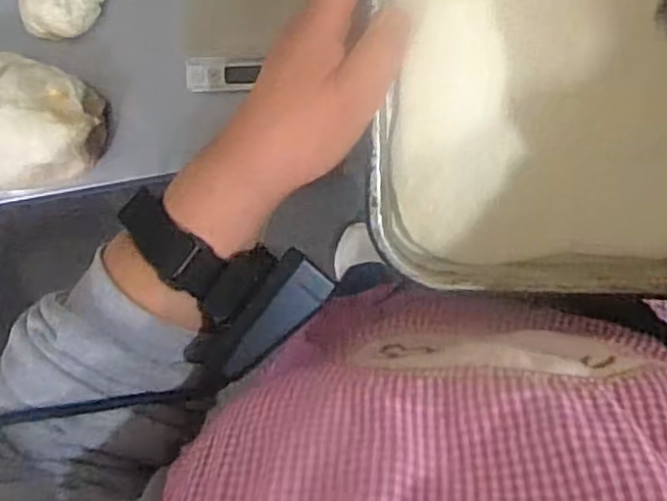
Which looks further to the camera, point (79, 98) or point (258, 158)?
point (79, 98)

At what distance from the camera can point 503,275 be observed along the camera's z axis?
34.3cm

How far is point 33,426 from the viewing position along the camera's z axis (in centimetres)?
31.8

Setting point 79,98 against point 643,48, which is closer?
point 643,48

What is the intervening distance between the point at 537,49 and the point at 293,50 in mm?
128

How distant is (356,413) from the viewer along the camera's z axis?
0.915 feet

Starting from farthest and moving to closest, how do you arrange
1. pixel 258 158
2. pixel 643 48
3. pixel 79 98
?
1. pixel 79 98
2. pixel 643 48
3. pixel 258 158

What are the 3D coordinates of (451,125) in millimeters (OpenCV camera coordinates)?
(60, -67, 351)

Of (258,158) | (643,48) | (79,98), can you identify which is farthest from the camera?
(79,98)

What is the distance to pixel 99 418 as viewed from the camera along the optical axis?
322 mm

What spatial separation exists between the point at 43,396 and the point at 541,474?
0.218 m

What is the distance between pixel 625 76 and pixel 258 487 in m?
0.266

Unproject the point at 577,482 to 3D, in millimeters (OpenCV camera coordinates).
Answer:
(74, 70, 233)

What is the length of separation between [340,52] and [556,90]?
119mm

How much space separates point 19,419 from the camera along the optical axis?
31.9cm

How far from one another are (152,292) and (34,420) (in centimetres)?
8.0

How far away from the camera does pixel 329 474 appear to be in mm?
258

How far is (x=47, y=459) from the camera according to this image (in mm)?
314

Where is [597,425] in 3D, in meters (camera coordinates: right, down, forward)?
(0.085, 0.055, 0.244)

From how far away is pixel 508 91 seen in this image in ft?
1.149

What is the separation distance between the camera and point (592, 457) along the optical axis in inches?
9.31
